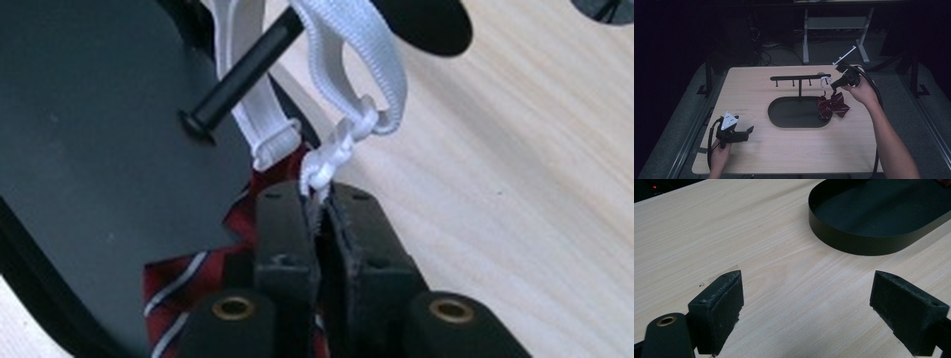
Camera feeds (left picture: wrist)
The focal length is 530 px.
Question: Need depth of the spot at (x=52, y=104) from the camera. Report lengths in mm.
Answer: 271mm

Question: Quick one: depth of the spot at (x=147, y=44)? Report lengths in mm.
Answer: 280mm

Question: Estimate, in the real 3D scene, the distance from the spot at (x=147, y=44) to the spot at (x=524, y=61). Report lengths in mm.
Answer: 201mm

